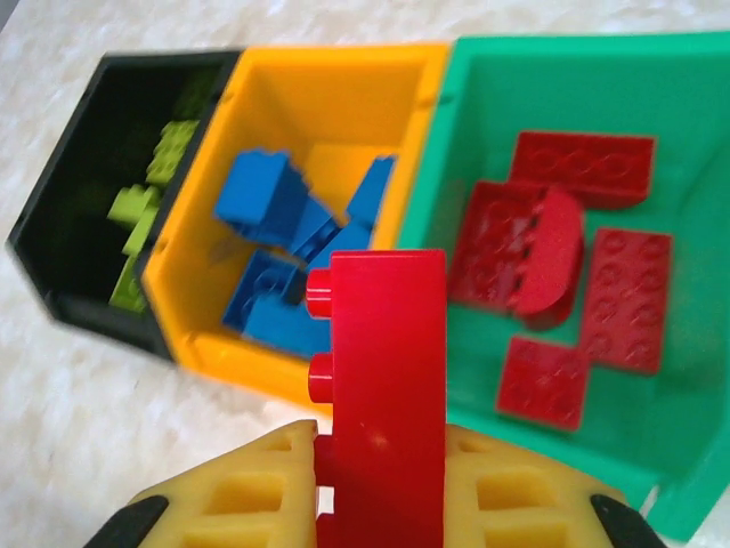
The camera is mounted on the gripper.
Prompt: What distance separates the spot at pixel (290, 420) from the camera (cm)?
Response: 25.4 cm

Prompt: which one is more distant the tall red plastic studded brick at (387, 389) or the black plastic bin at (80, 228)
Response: the black plastic bin

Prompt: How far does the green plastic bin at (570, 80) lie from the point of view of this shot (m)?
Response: 0.193 m

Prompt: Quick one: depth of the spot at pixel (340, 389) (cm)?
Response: 6.9 cm

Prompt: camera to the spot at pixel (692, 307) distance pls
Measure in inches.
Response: 6.6 in

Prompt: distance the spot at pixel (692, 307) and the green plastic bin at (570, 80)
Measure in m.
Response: 0.106 m

